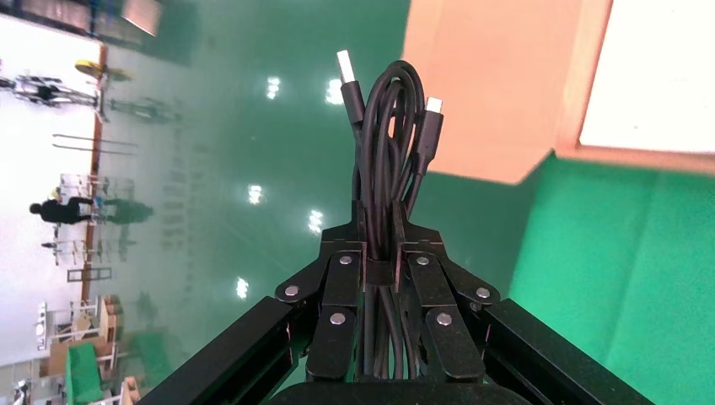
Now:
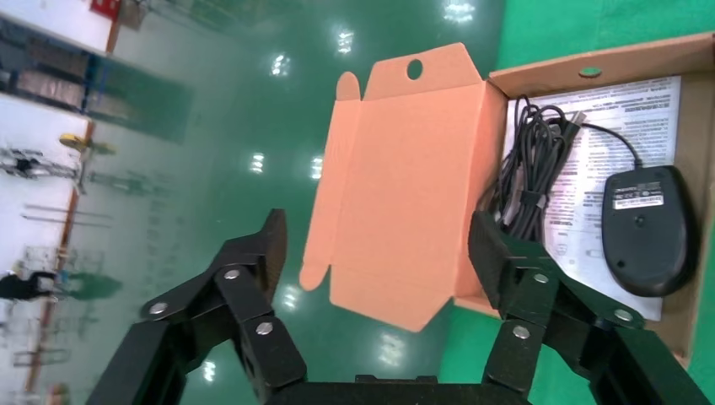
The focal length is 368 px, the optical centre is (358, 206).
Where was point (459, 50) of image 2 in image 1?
out of view
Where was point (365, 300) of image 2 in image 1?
[450, 169]
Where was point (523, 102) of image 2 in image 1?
out of view
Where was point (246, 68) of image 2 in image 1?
out of view
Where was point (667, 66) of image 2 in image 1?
out of view
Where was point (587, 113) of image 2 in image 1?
out of view
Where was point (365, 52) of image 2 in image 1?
out of view
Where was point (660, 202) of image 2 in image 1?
out of view
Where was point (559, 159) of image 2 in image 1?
out of view
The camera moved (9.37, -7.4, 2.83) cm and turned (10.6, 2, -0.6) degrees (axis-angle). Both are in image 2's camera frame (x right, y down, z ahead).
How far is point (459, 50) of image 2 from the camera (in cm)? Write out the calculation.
Same point in image 1: out of view, so can't triangulate
Depth ≈ 40.6 cm
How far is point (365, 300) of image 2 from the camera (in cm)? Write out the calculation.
Same point in image 1: (450, 169)
Lens distortion: small
Without the rotation = (450, 169) rotated by (-10.6, -2, 0.6) degrees = (436, 238)
Parallax in x = 436 - 365 = 71 px
Pixels from centre = 436 - 358 = 78 px
Depth = (focal length · move right - pixels from centre · move ahead) / parallax = (368 · 9.37 - 78 · 2.83) / 71 = (3448.16 - 220.74) / 71 = 3227.42 / 71 = 45.5 cm
